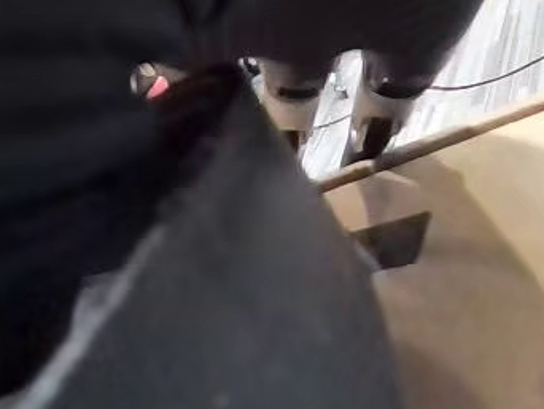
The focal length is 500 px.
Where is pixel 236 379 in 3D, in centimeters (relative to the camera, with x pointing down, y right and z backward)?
(2.0, -0.4, -5.5)

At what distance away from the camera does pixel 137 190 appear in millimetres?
60

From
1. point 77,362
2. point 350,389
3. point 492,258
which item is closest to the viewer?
point 77,362

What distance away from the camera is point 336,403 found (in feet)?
0.214

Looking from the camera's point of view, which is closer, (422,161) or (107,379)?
(107,379)

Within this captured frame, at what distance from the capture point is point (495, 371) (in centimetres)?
8.0

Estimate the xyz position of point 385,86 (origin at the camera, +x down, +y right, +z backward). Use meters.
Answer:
(-0.025, 0.024, -0.122)

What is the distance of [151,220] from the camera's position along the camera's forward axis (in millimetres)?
54

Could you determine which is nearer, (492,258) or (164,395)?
(164,395)

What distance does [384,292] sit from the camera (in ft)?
0.333

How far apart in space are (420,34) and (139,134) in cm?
6.4

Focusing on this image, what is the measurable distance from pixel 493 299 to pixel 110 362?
73 mm

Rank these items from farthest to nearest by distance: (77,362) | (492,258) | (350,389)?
(492,258), (350,389), (77,362)

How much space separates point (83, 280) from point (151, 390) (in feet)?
0.051

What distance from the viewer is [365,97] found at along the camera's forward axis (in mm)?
131

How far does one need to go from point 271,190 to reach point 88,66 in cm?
3.1

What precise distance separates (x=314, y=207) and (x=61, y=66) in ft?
0.145

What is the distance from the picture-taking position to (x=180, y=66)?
8.4cm

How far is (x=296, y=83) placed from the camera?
0.115m

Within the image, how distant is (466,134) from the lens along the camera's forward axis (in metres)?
0.140

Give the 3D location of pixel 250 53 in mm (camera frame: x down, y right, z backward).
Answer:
(-28, -5, -102)

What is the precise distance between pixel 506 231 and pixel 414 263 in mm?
18
